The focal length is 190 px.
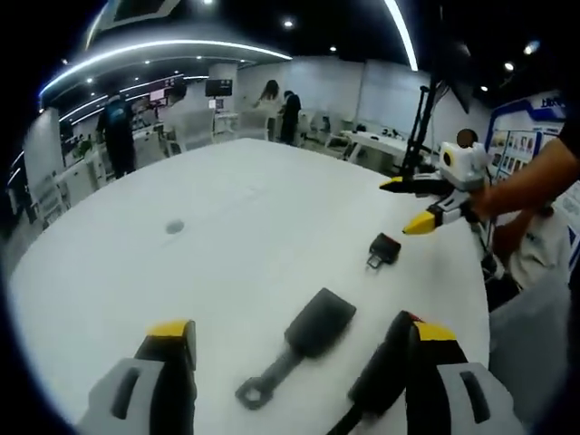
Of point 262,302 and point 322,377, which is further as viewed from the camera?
point 262,302

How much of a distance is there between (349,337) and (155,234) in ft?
1.207

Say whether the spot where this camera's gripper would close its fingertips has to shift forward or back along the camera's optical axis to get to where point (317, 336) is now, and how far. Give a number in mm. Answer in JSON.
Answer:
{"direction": "forward", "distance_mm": 53}

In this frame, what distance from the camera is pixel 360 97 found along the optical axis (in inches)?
127.03

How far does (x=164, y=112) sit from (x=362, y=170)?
321.3cm

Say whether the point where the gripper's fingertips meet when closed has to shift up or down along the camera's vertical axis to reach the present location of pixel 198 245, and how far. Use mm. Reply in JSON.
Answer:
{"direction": "up", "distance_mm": 38}

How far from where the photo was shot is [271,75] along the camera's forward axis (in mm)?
3987

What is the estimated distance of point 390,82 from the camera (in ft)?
8.634

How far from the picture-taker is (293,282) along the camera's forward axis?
25.3cm

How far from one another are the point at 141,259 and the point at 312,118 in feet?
15.482

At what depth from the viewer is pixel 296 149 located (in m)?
0.871

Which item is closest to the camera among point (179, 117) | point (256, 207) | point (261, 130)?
point (256, 207)

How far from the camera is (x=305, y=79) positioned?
376.9cm

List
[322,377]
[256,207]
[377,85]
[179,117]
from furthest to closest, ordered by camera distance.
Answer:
[377,85] > [179,117] > [256,207] > [322,377]

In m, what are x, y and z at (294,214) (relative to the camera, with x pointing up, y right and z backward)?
(0.038, -0.006, -0.389)

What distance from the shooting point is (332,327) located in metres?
0.176

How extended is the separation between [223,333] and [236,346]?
2.2 centimetres

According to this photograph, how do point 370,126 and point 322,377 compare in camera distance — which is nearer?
point 322,377

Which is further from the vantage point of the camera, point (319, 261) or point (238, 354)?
point (319, 261)

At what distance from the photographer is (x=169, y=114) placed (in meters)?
2.078

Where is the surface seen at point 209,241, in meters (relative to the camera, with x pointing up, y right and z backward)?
(-0.014, -0.148, -0.298)

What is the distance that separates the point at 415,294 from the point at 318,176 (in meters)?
0.453

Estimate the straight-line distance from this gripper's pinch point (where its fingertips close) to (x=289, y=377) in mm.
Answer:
93

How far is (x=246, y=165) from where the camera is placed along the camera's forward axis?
24.55 inches

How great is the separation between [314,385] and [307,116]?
185.08 inches

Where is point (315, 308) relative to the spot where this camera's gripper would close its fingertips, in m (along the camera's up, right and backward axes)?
(-0.022, 0.015, -0.076)

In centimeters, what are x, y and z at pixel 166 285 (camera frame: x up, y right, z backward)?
(-7.4, -18.3, -21.4)
